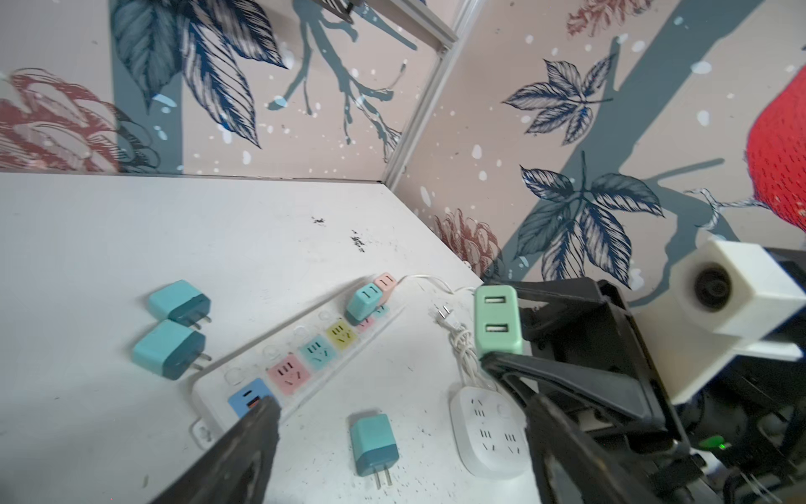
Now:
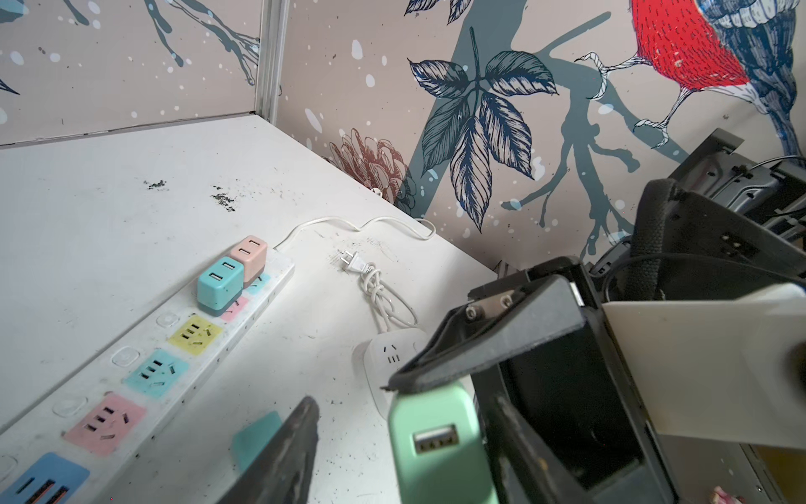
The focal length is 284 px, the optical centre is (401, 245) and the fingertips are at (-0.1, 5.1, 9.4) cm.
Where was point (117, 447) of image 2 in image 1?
[293, 392]
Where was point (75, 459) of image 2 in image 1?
[271, 389]
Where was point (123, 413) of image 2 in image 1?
[297, 370]
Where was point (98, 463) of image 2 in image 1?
[283, 398]
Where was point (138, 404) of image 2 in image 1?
[306, 368]
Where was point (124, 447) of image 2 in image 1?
[296, 394]
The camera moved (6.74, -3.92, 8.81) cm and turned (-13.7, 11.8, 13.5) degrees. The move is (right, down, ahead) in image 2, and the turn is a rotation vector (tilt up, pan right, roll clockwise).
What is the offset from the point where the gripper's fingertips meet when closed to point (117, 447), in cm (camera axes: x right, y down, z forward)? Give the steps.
Same point in image 1: (293, 392)
Lens distortion: small
Corrected for the turn = (293, 392) rotated by (13.7, -11.8, -13.5) degrees = (266, 350)
Parallax in x = 266 - 117 = 149 px
Pixels from centre = 266 - 401 = -135 px
Depth = (focal length * move right - pixels from centre * move ahead) / parallax = (284 * 6.74 - (-135) * 8.81) / 149 = (1914.16 - (-1189.35)) / 149 = 3103.51 / 149 = 20.8 cm
Right of the camera ~ -20.9 cm
Down from the camera ~ 13.9 cm
Offset = (right, down, depth) - fingertips = (-20.9, 13.9, 20.8) - (-0.1, 5.1, 9.4) = (-20.8, 8.8, 11.4) cm
Between the fingers? no
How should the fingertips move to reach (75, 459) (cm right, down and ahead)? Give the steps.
Same point in image 1: (271, 389)
Lens distortion: small
Corrected for the turn = (271, 389) rotated by (13.7, -11.8, -13.5) degrees = (242, 354)
Parallax in x = 242 - 75 = 167 px
Pixels from centre = 242 - 401 = -159 px
Depth = (focal length * move right - pixels from centre * move ahead) / parallax = (284 * 6.74 - (-159) * 8.81) / 167 = (1914.16 - (-1400.79)) / 167 = 3314.95 / 167 = 19.8 cm
Right of the camera ~ -22.8 cm
Down from the camera ~ 14.0 cm
Offset = (right, down, depth) - fingertips = (-22.8, 14.0, 19.8) - (-0.1, 5.1, 9.4) = (-22.7, 8.9, 10.4) cm
Between the fingers? no
